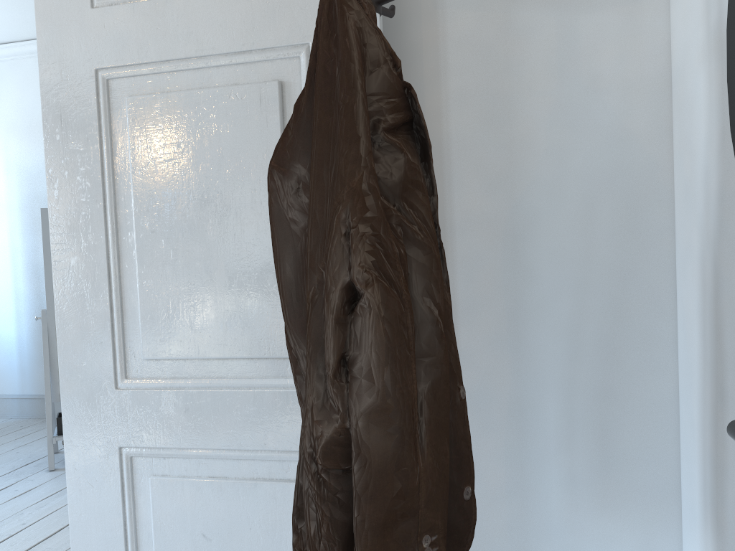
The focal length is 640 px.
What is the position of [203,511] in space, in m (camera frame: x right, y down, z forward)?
(-0.31, 0.42, 1.19)

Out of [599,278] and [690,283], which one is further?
[599,278]

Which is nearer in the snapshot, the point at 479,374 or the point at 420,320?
the point at 420,320

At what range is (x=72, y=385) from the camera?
124 centimetres

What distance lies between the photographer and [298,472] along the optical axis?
78 cm

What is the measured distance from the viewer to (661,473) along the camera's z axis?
110cm

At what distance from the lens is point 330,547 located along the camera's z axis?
0.72 metres

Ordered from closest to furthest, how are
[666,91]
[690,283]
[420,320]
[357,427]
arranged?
[357,427]
[420,320]
[690,283]
[666,91]

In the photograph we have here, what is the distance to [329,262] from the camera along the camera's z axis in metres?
0.67

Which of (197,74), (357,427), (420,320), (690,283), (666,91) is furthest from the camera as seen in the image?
(197,74)

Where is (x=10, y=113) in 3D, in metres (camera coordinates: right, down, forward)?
(-2.71, -1.32, 4.82)

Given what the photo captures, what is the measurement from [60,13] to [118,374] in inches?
27.3

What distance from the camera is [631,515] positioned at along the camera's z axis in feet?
3.64

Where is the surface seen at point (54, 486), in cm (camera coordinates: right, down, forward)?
(-163, 104, 332)

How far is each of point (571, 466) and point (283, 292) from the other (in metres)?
0.64

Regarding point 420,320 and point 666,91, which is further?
point 666,91

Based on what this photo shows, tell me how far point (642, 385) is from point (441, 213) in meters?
0.46

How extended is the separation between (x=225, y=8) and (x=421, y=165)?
0.59m

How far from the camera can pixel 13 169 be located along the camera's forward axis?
484cm

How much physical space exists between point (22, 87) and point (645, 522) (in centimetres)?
517

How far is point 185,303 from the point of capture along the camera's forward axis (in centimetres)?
118

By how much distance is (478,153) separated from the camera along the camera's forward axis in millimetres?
1132

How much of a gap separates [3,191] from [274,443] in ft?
15.3
